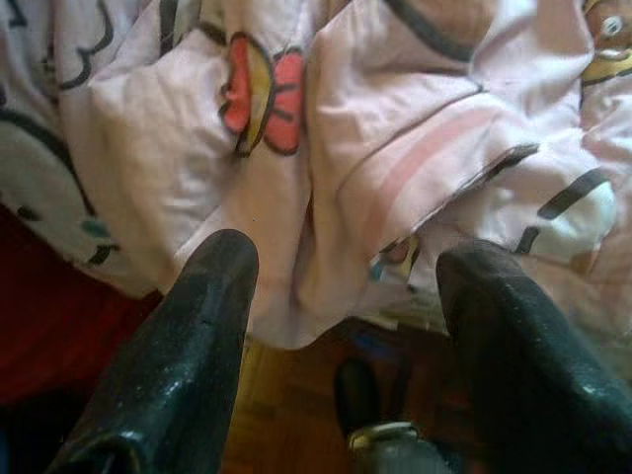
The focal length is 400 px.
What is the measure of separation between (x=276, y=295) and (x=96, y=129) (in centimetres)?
15.2

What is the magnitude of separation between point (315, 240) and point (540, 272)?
148 millimetres

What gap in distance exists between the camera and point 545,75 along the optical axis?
0.872 ft

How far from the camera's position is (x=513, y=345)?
0.214 feet

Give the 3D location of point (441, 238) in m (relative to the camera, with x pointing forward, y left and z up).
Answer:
(0.253, -0.080, -0.001)

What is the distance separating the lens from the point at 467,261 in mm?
90

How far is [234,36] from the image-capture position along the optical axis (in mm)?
221

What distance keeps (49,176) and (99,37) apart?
10.8 centimetres

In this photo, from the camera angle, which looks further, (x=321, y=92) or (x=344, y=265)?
(x=344, y=265)

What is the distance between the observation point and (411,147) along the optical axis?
0.211 metres

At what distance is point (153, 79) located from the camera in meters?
0.225

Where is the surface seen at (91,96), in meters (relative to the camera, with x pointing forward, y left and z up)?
(0.230, 0.129, 0.081)

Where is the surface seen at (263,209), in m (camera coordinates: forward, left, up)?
(0.249, 0.032, 0.017)

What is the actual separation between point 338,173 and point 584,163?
15.7 cm

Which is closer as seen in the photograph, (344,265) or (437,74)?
(437,74)

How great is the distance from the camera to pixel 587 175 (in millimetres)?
241

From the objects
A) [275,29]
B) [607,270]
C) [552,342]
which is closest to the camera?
[552,342]

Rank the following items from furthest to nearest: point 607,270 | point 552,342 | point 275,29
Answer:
1. point 607,270
2. point 275,29
3. point 552,342

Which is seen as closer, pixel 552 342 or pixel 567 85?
pixel 552 342

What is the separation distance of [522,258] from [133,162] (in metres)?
0.244

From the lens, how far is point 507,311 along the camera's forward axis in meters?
0.069

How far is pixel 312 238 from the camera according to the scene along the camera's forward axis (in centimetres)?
26.2
